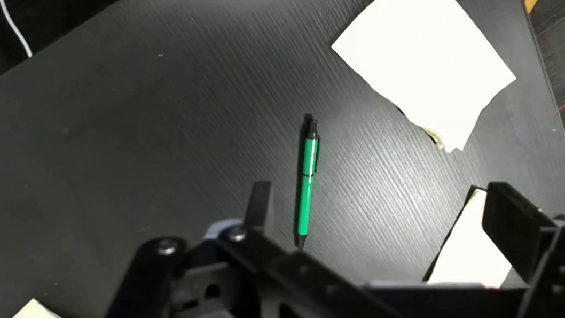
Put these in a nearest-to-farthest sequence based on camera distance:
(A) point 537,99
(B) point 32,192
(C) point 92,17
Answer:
(C) point 92,17 < (B) point 32,192 < (A) point 537,99

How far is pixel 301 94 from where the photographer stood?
357 millimetres

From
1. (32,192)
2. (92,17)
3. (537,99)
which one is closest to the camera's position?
(92,17)

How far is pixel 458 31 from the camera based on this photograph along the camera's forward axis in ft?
1.189

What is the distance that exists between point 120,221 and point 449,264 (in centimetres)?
36.8

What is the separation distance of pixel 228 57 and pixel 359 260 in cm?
25.9

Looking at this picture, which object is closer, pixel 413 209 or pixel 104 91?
pixel 104 91

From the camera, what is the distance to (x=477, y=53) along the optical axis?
374 mm

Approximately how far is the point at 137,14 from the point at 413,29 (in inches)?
9.35

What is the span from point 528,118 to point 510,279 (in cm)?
21.9

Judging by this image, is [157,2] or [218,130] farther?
[218,130]

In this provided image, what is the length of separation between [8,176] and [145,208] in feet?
0.362

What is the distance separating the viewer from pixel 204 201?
1.240 feet

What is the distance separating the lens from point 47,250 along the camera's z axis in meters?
0.371

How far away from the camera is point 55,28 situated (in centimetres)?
104.9

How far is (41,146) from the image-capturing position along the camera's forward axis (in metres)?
0.336

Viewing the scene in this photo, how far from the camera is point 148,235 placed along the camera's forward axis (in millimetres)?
382

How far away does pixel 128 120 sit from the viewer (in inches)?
13.37

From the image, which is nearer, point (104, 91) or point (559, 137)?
point (104, 91)

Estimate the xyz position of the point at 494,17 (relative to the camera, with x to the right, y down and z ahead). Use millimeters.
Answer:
(204, -136, 364)

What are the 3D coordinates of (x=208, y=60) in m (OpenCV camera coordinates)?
(-0.062, -0.083, 0.333)

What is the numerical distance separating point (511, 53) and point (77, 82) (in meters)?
0.401

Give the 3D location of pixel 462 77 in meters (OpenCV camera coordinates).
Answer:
(0.180, -0.081, 0.381)
